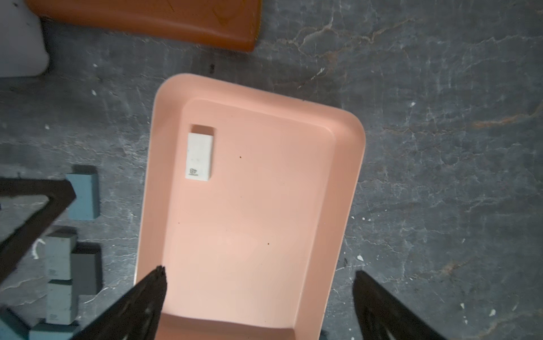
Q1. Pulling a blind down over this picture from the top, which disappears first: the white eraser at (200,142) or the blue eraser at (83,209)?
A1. the white eraser

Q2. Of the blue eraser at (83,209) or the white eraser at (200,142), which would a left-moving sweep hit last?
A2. the blue eraser

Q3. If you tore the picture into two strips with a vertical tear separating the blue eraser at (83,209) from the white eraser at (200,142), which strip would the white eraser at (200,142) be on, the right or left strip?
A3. right

